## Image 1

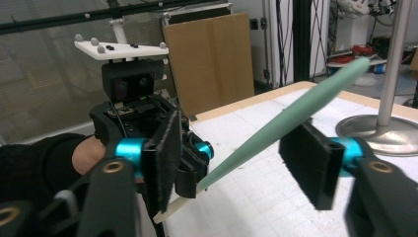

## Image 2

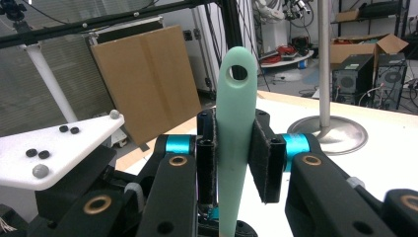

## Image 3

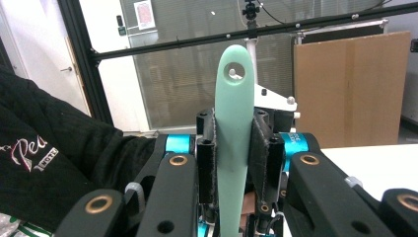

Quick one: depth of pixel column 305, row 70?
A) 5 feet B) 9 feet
A)
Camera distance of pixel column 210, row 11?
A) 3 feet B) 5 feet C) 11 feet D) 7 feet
D)
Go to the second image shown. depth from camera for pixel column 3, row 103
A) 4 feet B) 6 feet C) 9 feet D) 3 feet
B)
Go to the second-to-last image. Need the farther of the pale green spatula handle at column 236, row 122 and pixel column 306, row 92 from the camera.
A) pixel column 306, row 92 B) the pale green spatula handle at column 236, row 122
A)
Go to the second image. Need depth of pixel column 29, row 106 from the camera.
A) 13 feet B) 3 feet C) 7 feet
C)
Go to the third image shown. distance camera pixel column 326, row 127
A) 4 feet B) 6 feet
B)
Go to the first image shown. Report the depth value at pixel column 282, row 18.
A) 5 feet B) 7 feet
A)
